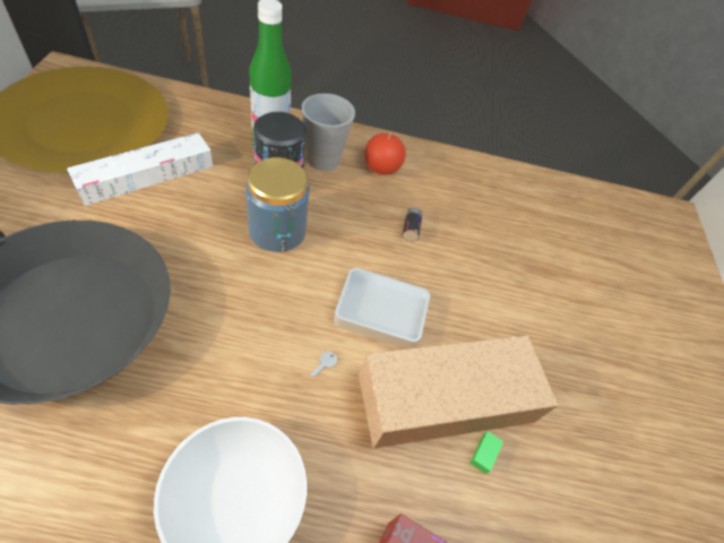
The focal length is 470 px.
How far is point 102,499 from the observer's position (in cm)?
45.9

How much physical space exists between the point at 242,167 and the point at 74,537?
52.7 cm

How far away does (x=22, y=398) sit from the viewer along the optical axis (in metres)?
0.473

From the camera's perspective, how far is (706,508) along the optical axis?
545 mm

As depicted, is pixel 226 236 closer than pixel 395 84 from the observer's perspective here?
Yes

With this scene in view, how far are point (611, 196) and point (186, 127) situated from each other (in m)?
0.760

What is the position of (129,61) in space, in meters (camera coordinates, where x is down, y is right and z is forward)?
(-0.948, -1.050, 2.115)

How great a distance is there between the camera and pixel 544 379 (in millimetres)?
541

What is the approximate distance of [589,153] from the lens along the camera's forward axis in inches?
88.17

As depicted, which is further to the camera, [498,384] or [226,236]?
[226,236]

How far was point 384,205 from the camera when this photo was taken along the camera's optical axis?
2.466 feet

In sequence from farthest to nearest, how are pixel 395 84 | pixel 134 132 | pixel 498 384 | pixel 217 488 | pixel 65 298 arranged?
pixel 395 84
pixel 134 132
pixel 65 298
pixel 498 384
pixel 217 488

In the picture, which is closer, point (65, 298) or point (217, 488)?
point (217, 488)

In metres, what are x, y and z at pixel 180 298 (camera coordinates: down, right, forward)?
(0.034, -0.233, 0.600)

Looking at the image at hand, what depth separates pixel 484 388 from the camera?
20.58 inches

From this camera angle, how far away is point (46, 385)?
51.0 cm

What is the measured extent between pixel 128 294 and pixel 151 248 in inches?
2.57

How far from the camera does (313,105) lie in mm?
739

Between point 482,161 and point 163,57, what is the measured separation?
191.5cm

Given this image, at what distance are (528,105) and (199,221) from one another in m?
2.182

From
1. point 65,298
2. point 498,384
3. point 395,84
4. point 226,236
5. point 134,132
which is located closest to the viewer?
point 498,384

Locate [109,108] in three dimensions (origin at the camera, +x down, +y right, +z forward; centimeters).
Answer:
(-27.3, -42.2, 78.1)

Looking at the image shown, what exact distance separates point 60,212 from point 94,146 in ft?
0.442
